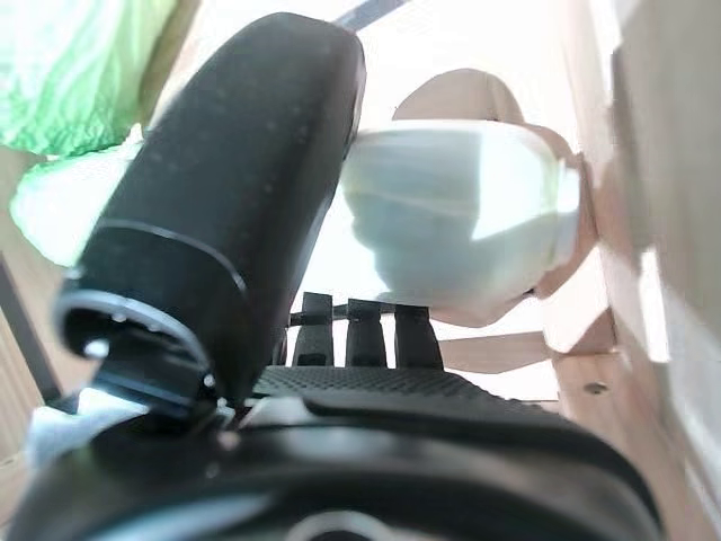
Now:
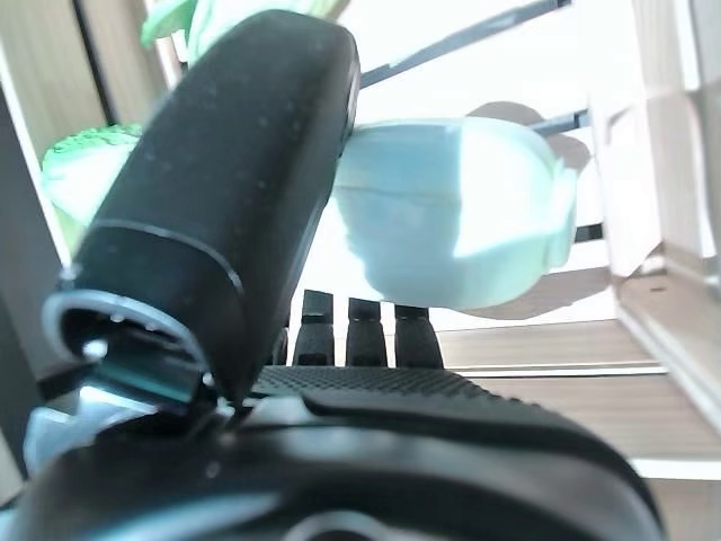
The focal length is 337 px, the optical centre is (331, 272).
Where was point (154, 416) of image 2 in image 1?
on the gripper
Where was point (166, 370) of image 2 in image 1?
on the gripper
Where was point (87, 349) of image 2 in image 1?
on the gripper
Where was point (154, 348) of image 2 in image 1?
on the gripper
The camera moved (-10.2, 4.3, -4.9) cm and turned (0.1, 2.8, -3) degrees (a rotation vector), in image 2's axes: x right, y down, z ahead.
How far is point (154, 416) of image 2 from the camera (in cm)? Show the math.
Same point in image 1: it moves with the camera, so can't triangulate
Depth: about 5.1 cm
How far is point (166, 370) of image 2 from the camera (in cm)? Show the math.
Same point in image 1: it moves with the camera, so can't triangulate
Depth: about 5.1 cm
